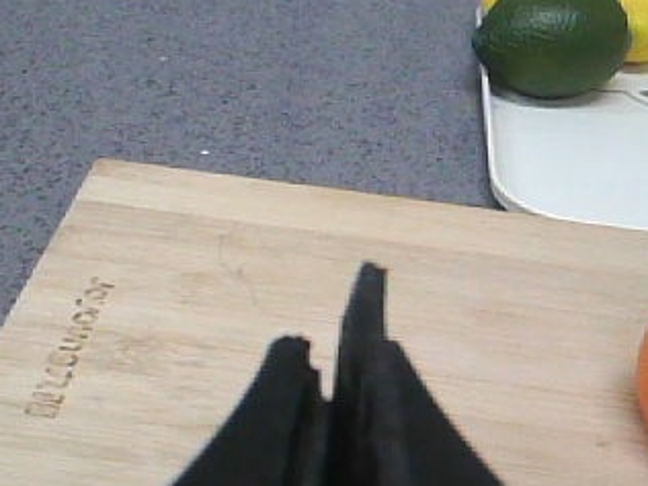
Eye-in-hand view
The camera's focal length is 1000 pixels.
1. Of pixel [212, 29] and pixel [85, 273], which one is farther from the camera?
pixel [212, 29]
2. Of pixel [487, 446] and pixel [419, 83], which one is farther from the camera?
pixel [419, 83]
3. Of pixel [117, 113] and pixel [134, 243], which one is farther from the camera?
pixel [117, 113]
4. Estimate the distance between the camera and pixel [630, 347]. (Unit: centimeters) A rough figure will do.
38 cm
5. How far is pixel [117, 113] located from pixel [630, 347]? (Unit: centimeters) A rough figure will do.
28 cm
